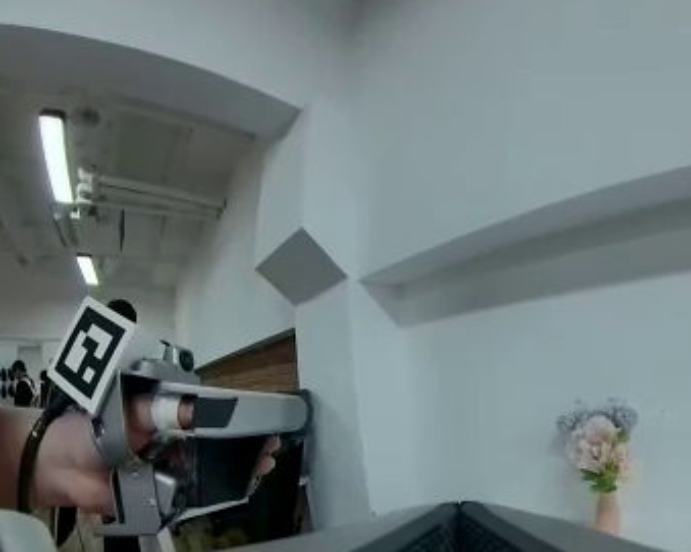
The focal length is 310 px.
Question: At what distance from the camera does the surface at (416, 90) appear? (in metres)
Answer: 0.962 m

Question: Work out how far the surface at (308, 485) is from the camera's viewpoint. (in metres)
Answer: 1.107 m

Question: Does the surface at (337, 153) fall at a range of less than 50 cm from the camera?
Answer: no

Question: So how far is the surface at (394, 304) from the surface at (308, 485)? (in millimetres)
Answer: 812 mm

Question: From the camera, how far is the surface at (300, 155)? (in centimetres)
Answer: 110.7 cm

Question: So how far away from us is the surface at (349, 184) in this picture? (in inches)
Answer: 44.2 in

